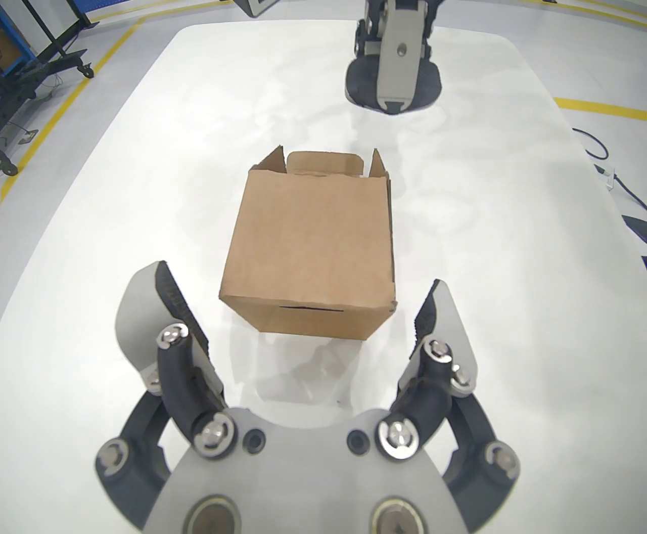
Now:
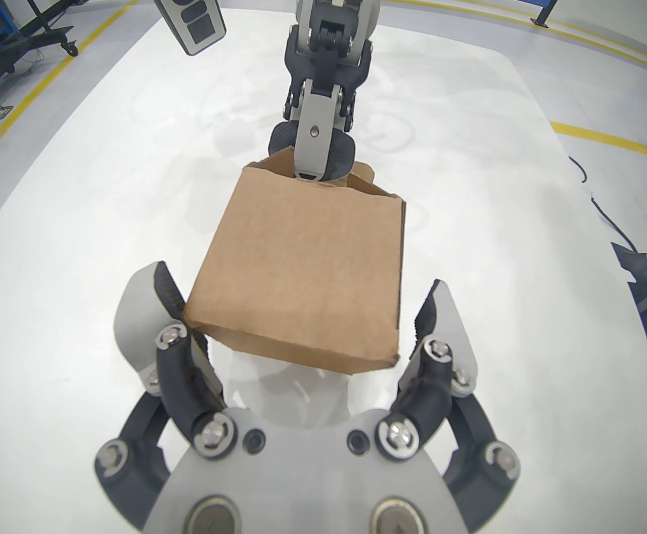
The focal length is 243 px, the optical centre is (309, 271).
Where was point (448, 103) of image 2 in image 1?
[450, 91]
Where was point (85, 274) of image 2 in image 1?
[132, 271]
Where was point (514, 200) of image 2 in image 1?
[520, 179]
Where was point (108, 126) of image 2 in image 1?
[139, 143]
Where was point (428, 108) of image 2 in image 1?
hidden
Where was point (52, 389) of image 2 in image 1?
[111, 367]
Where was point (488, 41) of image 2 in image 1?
[495, 22]
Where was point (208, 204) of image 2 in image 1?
[232, 204]
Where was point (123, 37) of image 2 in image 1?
[134, 56]
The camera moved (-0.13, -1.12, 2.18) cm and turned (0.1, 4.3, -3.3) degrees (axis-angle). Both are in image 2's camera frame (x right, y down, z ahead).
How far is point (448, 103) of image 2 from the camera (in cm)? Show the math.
In image 1: (450, 91)
Lens distortion: too large to triangulate
Estimated depth ≈ 30.2 cm
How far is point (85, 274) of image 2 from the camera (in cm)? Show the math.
In image 1: (132, 271)
Lens distortion: too large to triangulate
Estimated depth ≈ 17.4 cm
